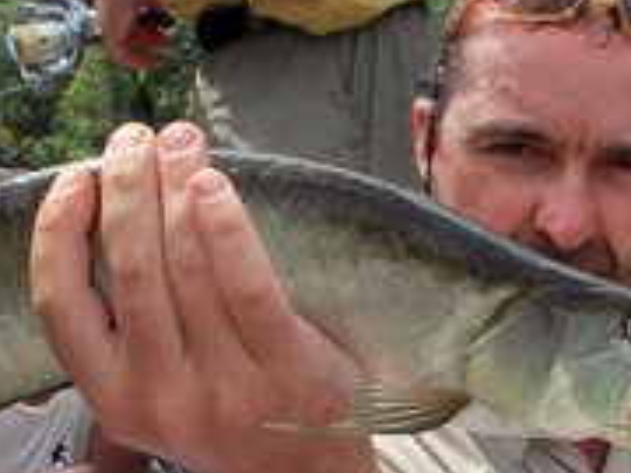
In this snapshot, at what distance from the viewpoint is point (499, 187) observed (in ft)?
8.89

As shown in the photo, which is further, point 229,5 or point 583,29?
point 229,5

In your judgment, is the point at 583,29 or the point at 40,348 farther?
the point at 583,29

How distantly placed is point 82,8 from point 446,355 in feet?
11.6

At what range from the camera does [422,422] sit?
1985 millimetres

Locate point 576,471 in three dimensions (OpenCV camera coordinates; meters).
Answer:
(0.38, 0.34, 2.76)

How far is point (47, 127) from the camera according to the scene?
184 ft

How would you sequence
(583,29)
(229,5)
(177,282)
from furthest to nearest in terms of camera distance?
(229,5) > (583,29) > (177,282)

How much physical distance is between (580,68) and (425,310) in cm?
83

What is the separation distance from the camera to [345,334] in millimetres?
2016

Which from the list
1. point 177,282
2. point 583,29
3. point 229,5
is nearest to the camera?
point 177,282

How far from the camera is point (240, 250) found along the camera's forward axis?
1.89 meters

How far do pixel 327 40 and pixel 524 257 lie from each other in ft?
6.82

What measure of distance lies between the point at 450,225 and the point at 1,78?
5452 centimetres

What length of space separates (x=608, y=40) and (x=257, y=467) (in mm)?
1034

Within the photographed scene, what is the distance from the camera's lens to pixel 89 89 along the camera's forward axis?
50.2 meters

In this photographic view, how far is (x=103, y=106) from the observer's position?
50.1 metres

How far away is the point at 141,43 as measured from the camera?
14.7 ft

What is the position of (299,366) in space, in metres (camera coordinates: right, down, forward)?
(-0.02, 0.13, 1.96)

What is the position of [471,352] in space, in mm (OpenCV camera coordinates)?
(165, 122, 2027)

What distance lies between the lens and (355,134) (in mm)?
4116

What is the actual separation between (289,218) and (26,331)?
1.09 feet
